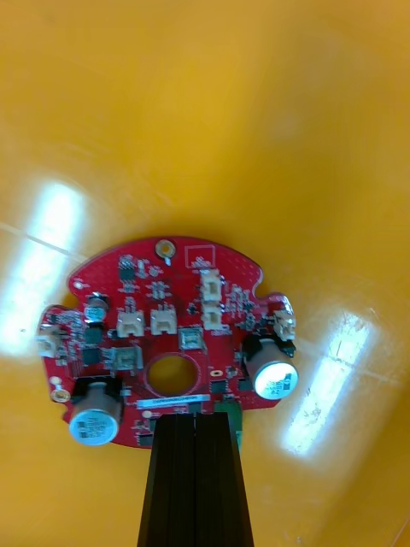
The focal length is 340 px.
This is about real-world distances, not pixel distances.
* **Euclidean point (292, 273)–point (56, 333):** 8.9 centimetres.
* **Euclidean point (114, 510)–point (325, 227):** 14.9 centimetres.
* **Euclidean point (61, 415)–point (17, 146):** 10.3 centimetres.
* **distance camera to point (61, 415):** 13.3 centimetres.
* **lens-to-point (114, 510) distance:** 14.4 centimetres.
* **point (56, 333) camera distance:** 11.4 centimetres.
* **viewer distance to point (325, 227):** 12.9 centimetres.
